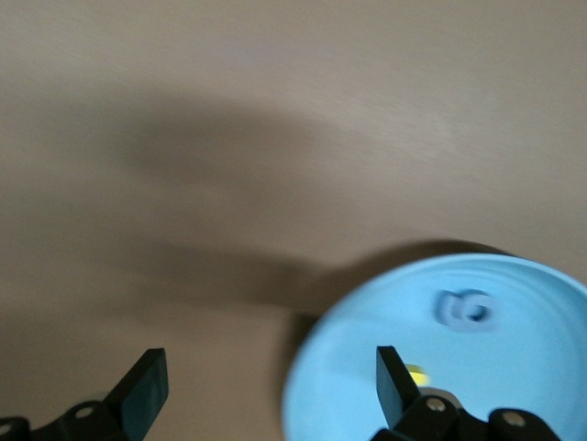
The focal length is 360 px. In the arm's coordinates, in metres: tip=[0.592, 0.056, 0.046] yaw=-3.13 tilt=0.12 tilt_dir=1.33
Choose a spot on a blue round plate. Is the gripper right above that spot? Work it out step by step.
Blue round plate: at (523, 360)
Spot straight below the gripper: (278, 303)
Error right in the picture ≈ 0.147 m
Error up in the picture ≈ -0.035 m
Picture right, in the arm's axes = (cos(yaw), sin(yaw)) = (cos(-3.13), sin(-3.13)) = (-1.000, -0.012)
Picture up, in the arm's axes = (-sin(yaw), cos(yaw)) = (0.012, -1.000)
Move = error right · picture right + error up · picture up = 0.147 · (-1.000, -0.012) + (-0.035) · (0.012, -1.000) = (-0.147, 0.033) m
Goal = tip + move = (0.592, 0.056) + (-0.147, 0.033) = (0.445, 0.089) m
Length of the move = √((-0.147)² + 0.033²) = 0.151 m
Lined up (within 0.02 m)? 0.151 ≥ 0.02, so no
